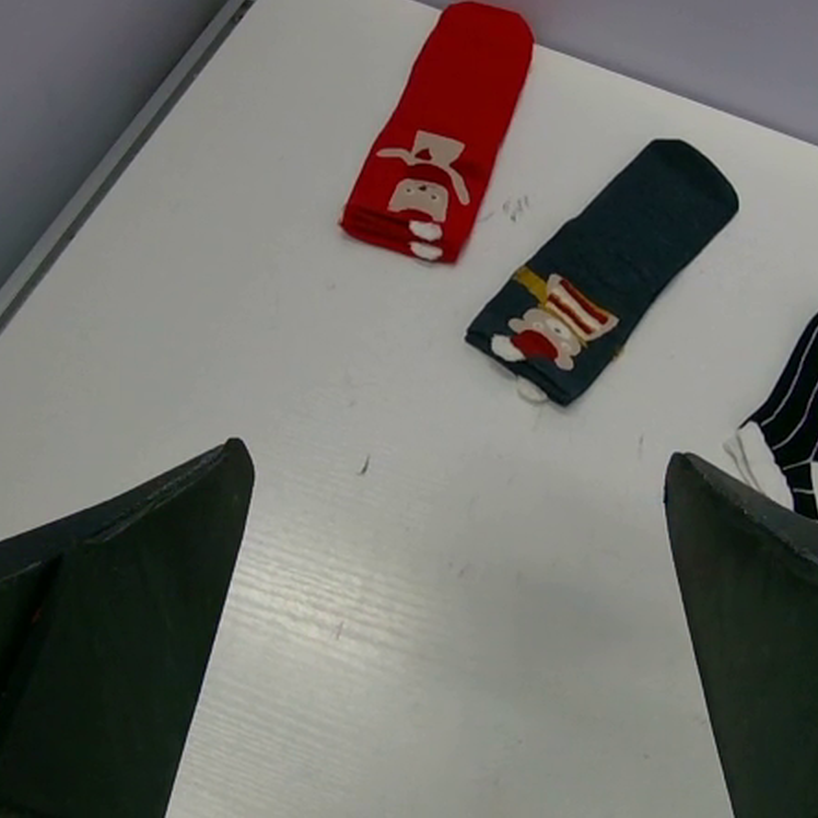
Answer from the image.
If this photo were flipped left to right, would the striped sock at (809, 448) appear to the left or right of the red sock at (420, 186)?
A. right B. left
B
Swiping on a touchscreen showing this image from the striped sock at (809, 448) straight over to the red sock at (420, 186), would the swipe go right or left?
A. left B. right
A
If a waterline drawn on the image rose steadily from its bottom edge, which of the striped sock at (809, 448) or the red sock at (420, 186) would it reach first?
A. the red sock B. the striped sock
B
